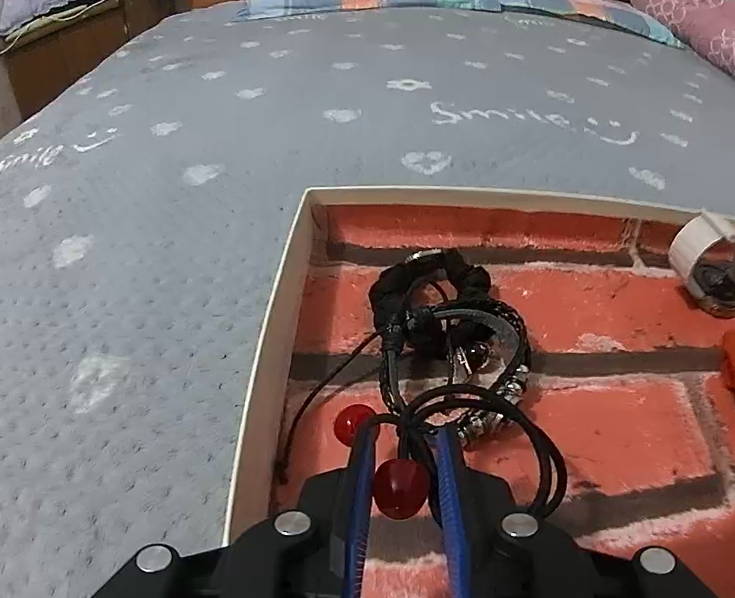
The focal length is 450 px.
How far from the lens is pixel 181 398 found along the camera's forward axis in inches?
7.75

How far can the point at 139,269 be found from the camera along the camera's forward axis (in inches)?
10.55

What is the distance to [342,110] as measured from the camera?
1.457ft

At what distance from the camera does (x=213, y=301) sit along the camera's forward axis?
0.242 meters

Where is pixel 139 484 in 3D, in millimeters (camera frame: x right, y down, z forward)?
(-99, 77, 164)

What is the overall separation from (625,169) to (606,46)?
70.8cm

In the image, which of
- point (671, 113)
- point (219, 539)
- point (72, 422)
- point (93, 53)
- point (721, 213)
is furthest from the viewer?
point (93, 53)

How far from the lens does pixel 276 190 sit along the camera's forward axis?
1.072 ft

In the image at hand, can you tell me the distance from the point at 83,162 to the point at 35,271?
193 millimetres

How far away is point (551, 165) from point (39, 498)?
1.366ft

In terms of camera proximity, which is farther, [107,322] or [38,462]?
[107,322]

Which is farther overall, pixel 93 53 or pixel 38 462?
pixel 93 53

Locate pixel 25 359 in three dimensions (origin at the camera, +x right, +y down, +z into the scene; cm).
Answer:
(-20.8, 3.2, 21.4)

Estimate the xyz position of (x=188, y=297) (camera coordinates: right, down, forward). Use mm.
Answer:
(-103, -2, 246)

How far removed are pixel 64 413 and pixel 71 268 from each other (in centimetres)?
12.8

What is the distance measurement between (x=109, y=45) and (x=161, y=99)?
102.5 centimetres

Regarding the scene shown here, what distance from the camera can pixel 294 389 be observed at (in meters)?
0.197

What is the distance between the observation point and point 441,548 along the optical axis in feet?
0.472

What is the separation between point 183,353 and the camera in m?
0.217

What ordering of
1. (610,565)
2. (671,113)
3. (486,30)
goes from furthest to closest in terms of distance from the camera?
1. (486,30)
2. (671,113)
3. (610,565)

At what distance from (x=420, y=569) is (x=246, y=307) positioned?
15.8 centimetres

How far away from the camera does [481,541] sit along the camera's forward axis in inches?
2.70

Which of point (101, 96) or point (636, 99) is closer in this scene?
point (636, 99)
